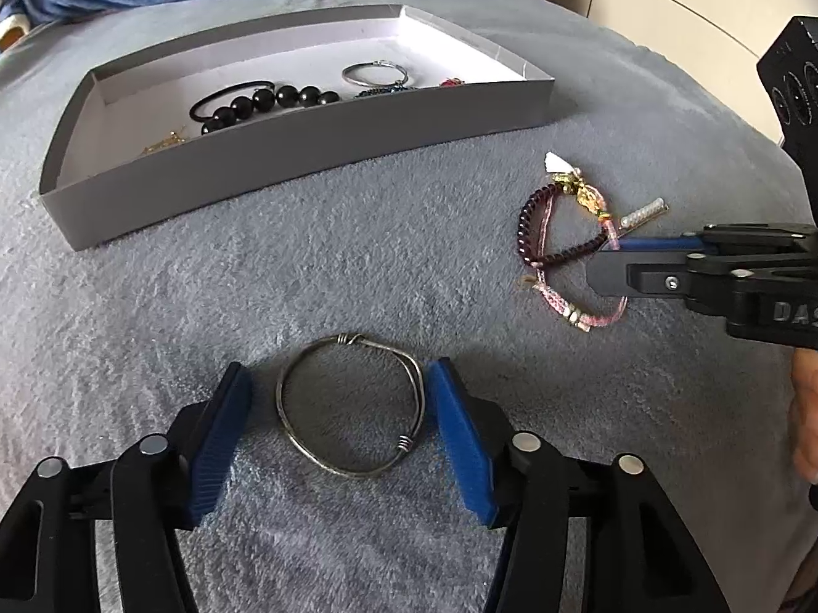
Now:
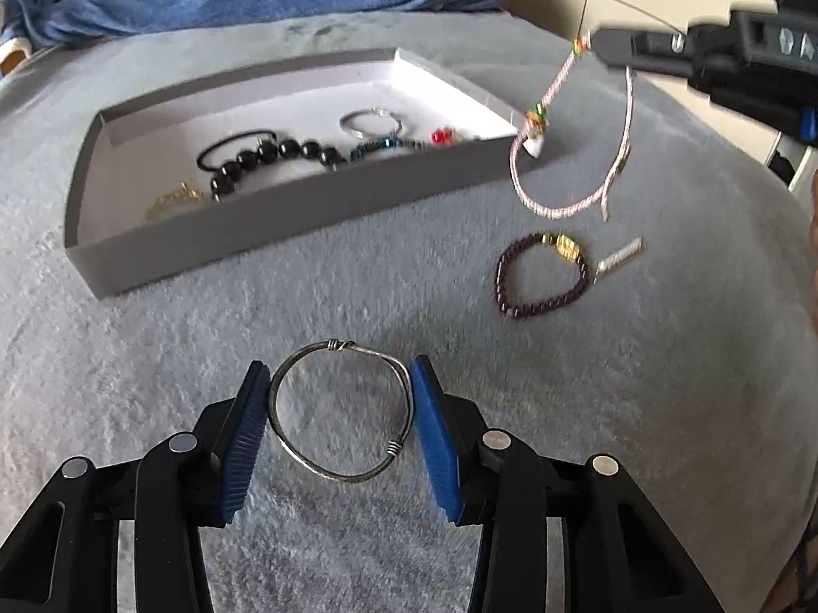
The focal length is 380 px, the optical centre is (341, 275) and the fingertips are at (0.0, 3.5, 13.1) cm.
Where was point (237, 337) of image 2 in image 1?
[221, 288]
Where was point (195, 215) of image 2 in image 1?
[177, 152]
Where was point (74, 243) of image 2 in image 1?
[51, 189]
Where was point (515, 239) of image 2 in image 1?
[532, 190]
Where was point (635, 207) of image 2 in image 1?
[653, 171]
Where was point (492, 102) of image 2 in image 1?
[503, 55]
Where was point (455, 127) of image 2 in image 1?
[464, 79]
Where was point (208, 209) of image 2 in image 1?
[191, 147]
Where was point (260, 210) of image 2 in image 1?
[251, 148]
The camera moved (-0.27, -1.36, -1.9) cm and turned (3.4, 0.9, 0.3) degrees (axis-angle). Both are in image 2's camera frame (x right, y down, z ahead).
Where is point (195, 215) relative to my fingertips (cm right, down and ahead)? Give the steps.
Match in image 1: (177, 152)
Lens distortion: too large to triangulate
Depth by eye ≈ 15.6 cm
Right of the camera ≈ -6.3 cm
Down from the camera ≈ -2.6 cm
Offset = (right, down, depth) − fingertips = (-6.3, -2.6, 15.6) − (0.0, 3.5, 13.1) = (-6.3, -6.1, 2.5) cm
Is that point where the fingertips would close? no
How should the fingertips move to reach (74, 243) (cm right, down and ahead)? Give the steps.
Match in image 1: (51, 189)
Lens distortion: too large to triangulate
Depth by eye ≈ 14.8 cm
Right of the camera ≈ -12.7 cm
Down from the camera ≈ -1.5 cm
Offset = (right, down, depth) − fingertips = (-12.7, -1.5, 14.8) − (0.0, 3.5, 13.1) = (-12.7, -5.0, 1.7) cm
Is that point where the fingertips would close? no
